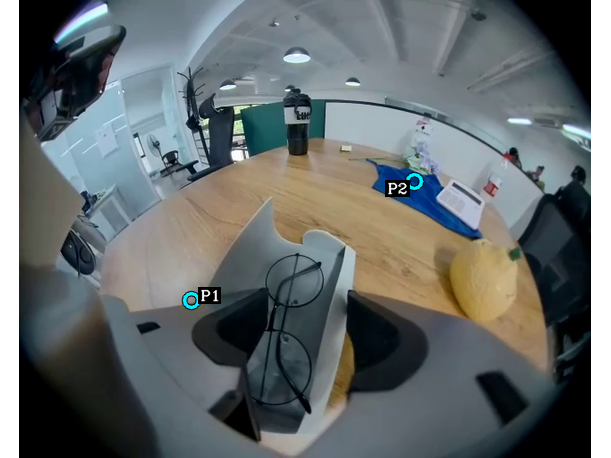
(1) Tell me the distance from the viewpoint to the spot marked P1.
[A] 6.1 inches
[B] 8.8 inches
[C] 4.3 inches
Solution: C
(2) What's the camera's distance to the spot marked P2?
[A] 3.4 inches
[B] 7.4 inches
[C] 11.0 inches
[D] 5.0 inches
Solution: C
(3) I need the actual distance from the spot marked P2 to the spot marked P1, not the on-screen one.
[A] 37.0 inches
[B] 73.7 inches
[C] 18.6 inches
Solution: C
